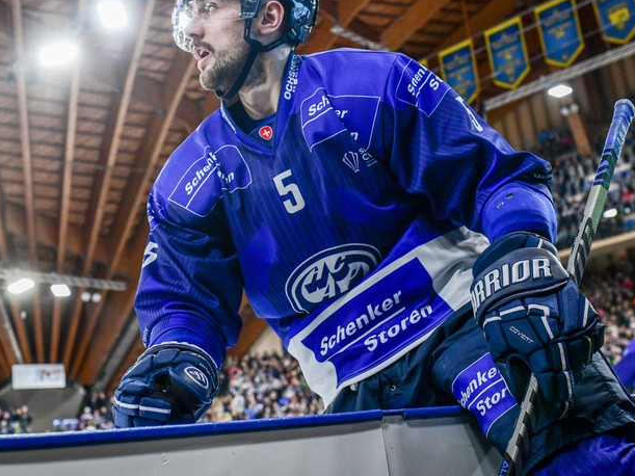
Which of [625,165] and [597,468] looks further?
[625,165]

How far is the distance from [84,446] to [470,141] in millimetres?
1029

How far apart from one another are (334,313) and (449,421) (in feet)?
1.48

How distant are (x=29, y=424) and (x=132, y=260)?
5119 mm

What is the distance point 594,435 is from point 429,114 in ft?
2.47

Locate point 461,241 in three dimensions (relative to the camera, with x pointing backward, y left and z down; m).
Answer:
(-1.89, -0.33, 0.01)

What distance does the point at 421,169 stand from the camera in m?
1.78

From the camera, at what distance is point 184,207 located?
200 centimetres

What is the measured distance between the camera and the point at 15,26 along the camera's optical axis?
1137 cm

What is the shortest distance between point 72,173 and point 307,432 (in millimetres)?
15763

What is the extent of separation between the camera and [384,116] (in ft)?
6.07

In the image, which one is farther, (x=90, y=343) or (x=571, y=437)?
(x=90, y=343)

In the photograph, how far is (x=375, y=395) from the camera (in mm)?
1820

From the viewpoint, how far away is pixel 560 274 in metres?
1.40

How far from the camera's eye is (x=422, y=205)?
6.27 feet

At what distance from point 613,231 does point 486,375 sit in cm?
1730

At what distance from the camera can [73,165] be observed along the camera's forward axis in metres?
15.8

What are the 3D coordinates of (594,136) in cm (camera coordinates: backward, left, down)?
(-2020, -685, -250)

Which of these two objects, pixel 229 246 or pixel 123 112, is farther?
pixel 123 112

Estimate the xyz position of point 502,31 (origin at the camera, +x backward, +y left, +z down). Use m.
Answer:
(-14.25, -3.23, -3.61)

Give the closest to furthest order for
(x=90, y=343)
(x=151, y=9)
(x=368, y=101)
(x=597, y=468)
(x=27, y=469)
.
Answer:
(x=27, y=469) → (x=597, y=468) → (x=368, y=101) → (x=151, y=9) → (x=90, y=343)

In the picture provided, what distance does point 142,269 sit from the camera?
2.08 m

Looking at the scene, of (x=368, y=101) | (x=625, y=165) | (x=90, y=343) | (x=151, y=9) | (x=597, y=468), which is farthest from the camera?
(x=90, y=343)
